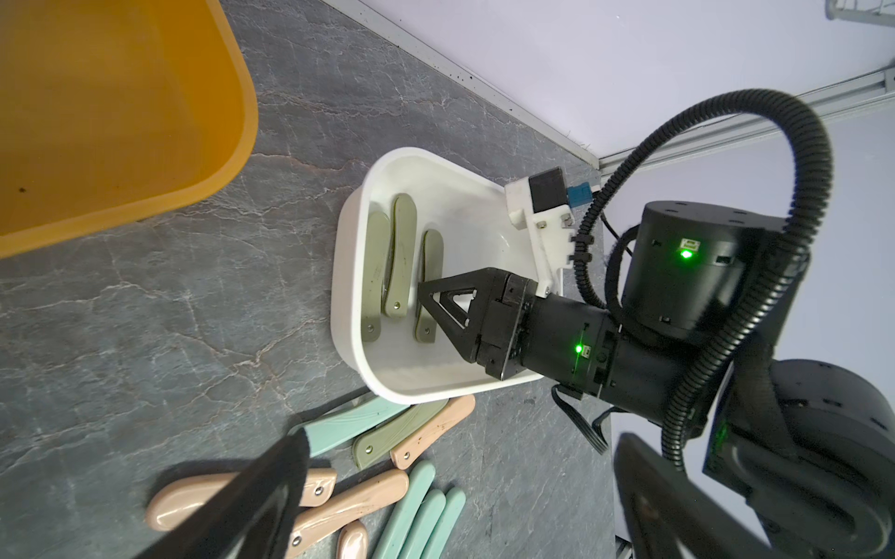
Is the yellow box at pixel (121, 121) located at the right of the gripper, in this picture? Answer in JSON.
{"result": false}
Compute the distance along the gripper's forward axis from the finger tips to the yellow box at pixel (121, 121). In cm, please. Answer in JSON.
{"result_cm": 12.0}
